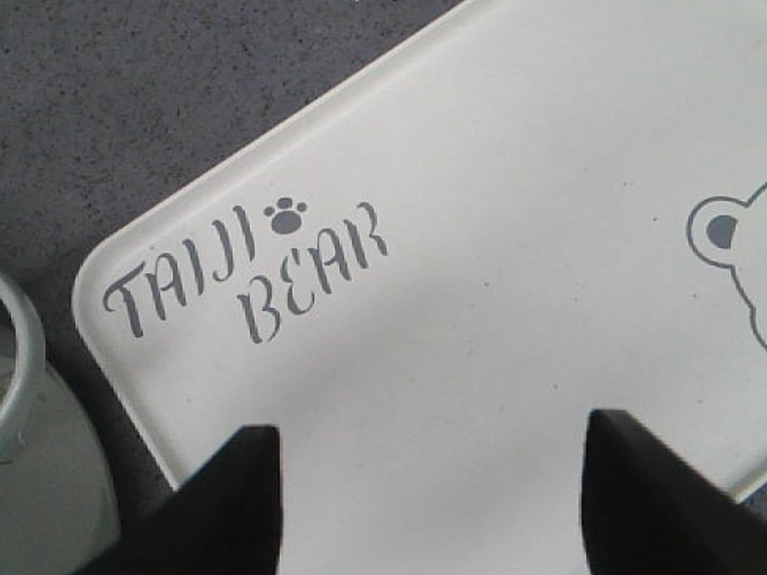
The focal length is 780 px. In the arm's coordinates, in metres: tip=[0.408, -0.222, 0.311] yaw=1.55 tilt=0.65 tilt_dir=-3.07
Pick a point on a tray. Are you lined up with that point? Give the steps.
Tray: pixel (588, 197)
Where the gripper would land, going straight down: (450, 478)
Gap right in the image ≈ 0.066 m
Gap up in the image ≈ 0.133 m
Image right, in the arm's axes = (cos(yaw), sin(yaw)) = (cos(1.55), sin(1.55)) = (0.021, 1.000)
Image up, in the arm's axes = (-sin(yaw), cos(yaw)) = (-1.000, 0.021)
Move = gap right × image right + gap up × image up = 0.066 × (0.021, 1.000) + 0.133 × (-1.000, 0.021) = (-0.132, 0.069) m
New position = tip + move = (0.408, -0.222) + (-0.132, 0.069) = (0.276, -0.153) m
Length of the move = √((-0.132)² + 0.069²) = 0.149 m
Lined up (within 0.02 m)? 0.149 ≥ 0.02, so no
